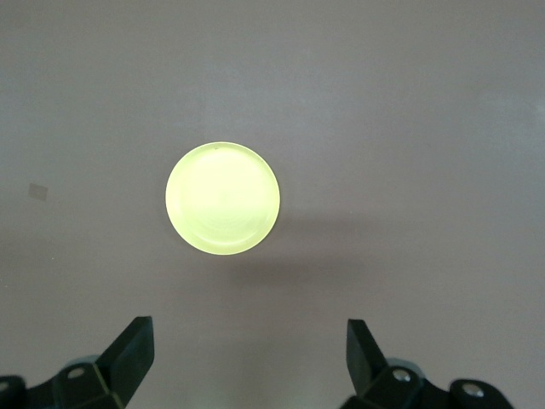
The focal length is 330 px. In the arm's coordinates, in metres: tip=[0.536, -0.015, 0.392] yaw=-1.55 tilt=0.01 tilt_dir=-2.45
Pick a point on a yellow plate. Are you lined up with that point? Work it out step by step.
Yellow plate: pixel (222, 196)
Going straight down, the gripper lands at: (265, 213)
Error right in the picture: about -0.070 m
Error up in the picture: about 0.029 m
Picture right, in the arm's axes = (cos(yaw), sin(yaw)) = (cos(-1.55), sin(-1.55)) = (0.021, -1.000)
Picture up, in the arm's axes = (-sin(yaw), cos(yaw)) = (1.000, 0.021)
Move = error right * picture right + error up * picture up = -0.070 * (0.021, -1.000) + 0.029 * (1.000, 0.021) = (0.028, 0.071) m
Goal = tip + move = (0.536, -0.015) + (0.028, 0.071) = (0.564, 0.056) m
Distance to move = sqrt(0.028^2 + 0.071^2) = 0.076 m
Lined up (within 0.02 m)? 0.076 >= 0.02, so no
